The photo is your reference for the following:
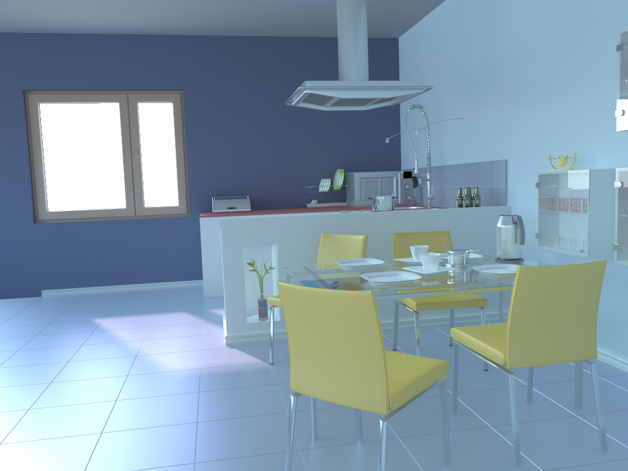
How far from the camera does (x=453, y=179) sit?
4.57 metres

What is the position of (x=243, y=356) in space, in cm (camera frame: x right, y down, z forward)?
(-42, 71, 321)

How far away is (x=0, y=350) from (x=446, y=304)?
2.83 metres

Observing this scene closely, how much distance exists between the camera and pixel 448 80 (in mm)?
4618

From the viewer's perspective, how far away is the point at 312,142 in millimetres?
5660

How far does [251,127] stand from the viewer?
5.53m

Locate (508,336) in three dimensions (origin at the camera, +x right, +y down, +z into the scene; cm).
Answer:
(68, 35, 189)

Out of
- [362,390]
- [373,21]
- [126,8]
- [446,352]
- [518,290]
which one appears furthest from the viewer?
[373,21]

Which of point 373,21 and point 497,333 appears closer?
point 497,333

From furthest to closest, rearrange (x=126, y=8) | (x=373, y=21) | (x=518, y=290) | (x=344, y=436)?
(x=373, y=21)
(x=126, y=8)
(x=344, y=436)
(x=518, y=290)

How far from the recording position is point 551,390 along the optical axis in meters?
2.54

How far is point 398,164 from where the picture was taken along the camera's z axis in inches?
230

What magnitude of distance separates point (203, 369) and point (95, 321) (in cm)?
163

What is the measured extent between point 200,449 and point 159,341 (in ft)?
5.30

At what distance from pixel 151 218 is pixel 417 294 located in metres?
3.90

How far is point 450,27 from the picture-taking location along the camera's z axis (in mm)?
4518

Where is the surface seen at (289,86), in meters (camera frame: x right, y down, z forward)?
(-0.25, -1.53, 5.57)

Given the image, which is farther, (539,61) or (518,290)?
(539,61)

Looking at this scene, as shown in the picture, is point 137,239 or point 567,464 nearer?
point 567,464

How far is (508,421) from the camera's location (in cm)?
223

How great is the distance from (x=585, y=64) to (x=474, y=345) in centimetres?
179

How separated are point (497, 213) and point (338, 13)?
1748mm

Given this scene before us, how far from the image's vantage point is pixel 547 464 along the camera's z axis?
1.89m
